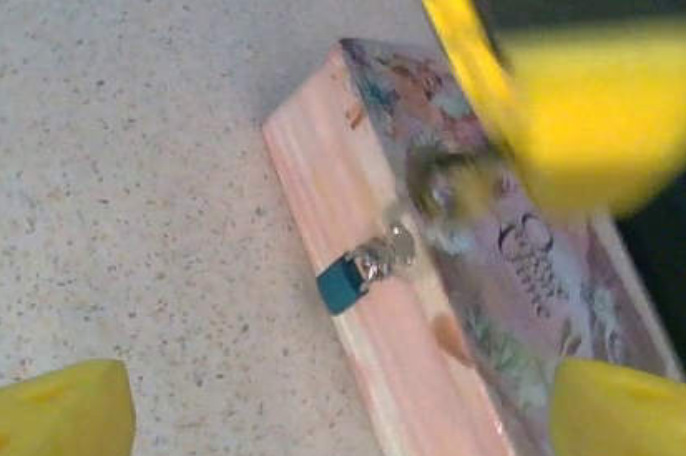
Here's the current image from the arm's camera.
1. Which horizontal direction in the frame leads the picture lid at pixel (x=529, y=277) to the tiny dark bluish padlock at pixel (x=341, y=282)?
left
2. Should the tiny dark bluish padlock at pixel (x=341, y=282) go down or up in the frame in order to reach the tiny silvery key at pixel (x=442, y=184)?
up
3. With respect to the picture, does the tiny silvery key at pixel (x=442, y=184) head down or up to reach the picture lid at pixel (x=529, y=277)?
down
